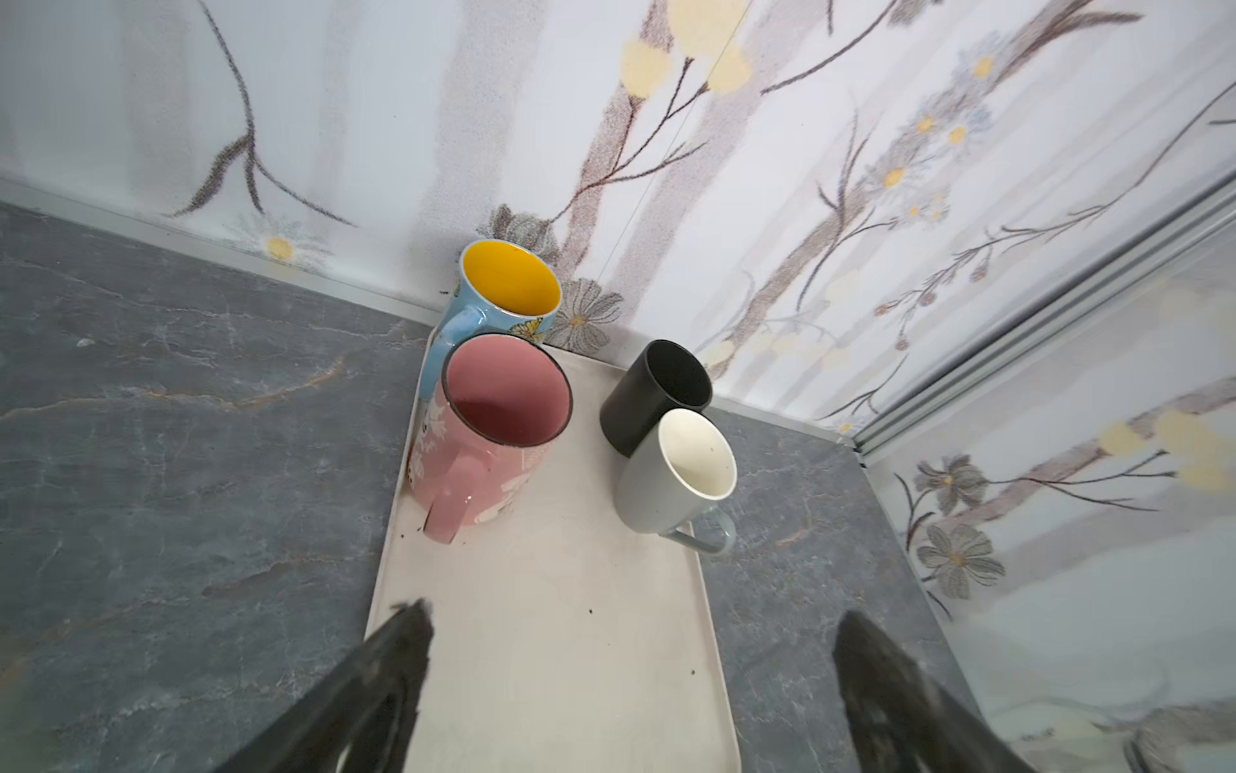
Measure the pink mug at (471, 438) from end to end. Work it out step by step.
True size ≈ 13.4 cm
Opposite edges: (423, 506), (538, 347)
Size in the image = √((538 - 423)² + (506 - 347)²) = 196 px
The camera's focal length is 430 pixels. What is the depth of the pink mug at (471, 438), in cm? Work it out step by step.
Depth = focal length × true size / size in the image = 430 × 13.4 / 196 = 29.4 cm
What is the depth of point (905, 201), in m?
0.474
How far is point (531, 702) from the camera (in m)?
0.288
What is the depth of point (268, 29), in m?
0.293
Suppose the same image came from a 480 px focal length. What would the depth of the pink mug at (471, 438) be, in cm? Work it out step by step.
Depth = focal length × true size / size in the image = 480 × 13.4 / 196 = 32.8 cm
